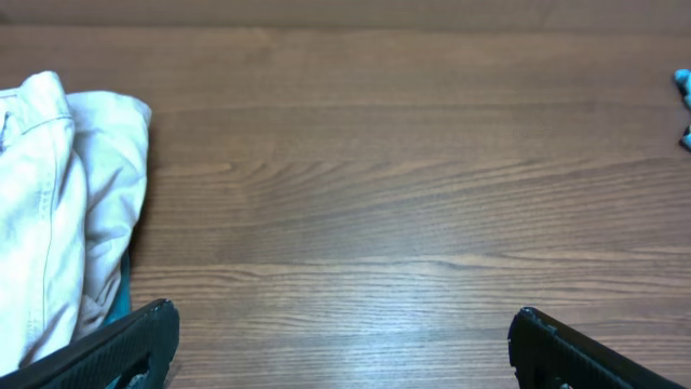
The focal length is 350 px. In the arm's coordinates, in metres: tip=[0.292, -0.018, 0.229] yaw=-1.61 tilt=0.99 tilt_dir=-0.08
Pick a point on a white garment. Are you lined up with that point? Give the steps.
White garment: pixel (72, 136)
Where the gripper would land, going straight down: (328, 376)
Error right in the picture ≈ -0.225 m
Error up in the picture ≈ 0.174 m
Picture right, in the arm's axes = (cos(yaw), sin(yaw)) = (cos(-1.61), sin(-1.61)) = (-0.039, -0.999)
Picture up, in the arm's axes = (-sin(yaw), cos(yaw)) = (0.999, -0.039)
Move = error right · picture right + error up · picture up = -0.225 · (-0.039, -0.999) + 0.174 · (0.999, -0.039) = (0.183, 0.218) m
Target = tip + move = (0.292, -0.018) + (0.183, 0.218) = (0.475, 0.200) m
Distance to move = √(0.183² + 0.218²) = 0.285 m
Lined up (within 0.02 m)? 0.285 ≥ 0.02, so no
